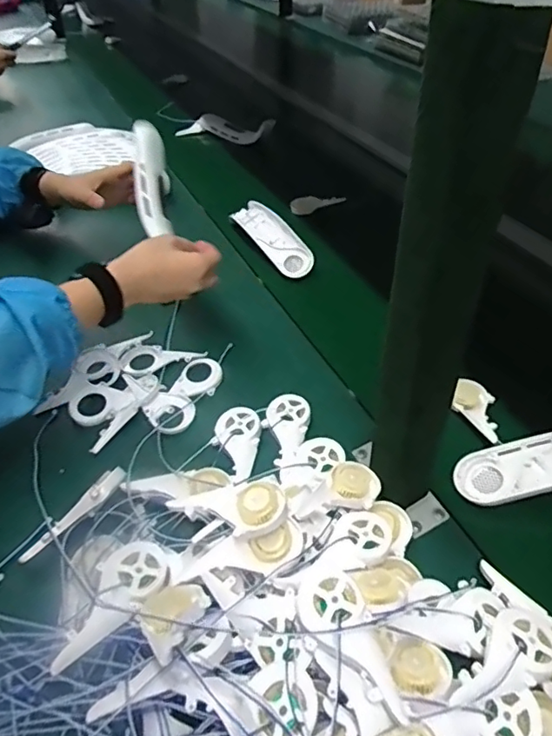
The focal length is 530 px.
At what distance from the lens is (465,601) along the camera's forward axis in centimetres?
40.2

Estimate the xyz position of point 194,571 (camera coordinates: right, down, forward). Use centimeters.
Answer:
(-5.8, 14.6, 42.7)

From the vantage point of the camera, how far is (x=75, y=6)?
2.161 meters

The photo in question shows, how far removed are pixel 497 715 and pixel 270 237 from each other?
62.4 cm

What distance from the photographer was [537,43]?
0.227 m

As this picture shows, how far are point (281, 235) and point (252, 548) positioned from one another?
504 millimetres

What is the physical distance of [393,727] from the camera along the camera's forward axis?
34.2 centimetres

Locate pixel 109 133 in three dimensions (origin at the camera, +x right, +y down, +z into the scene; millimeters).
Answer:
(-324, -461, 1011)

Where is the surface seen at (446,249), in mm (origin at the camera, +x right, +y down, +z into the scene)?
(104, -73, 310)

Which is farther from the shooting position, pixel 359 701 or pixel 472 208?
pixel 359 701

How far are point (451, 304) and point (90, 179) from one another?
57.7cm

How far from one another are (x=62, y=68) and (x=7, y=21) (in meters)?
0.818

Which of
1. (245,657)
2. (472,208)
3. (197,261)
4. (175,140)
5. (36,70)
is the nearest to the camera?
(472,208)

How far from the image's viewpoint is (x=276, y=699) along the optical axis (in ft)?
1.156

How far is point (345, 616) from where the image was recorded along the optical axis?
364mm

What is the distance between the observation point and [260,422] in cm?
55.1

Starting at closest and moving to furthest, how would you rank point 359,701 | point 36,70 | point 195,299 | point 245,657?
point 359,701 → point 245,657 → point 195,299 → point 36,70

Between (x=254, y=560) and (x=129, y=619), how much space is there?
3.66 inches

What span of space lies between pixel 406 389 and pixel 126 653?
269mm

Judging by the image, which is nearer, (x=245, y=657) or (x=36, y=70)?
(x=245, y=657)

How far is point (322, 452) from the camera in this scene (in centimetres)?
51.7

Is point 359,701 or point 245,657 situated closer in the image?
point 359,701

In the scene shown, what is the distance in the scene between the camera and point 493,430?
0.532 m
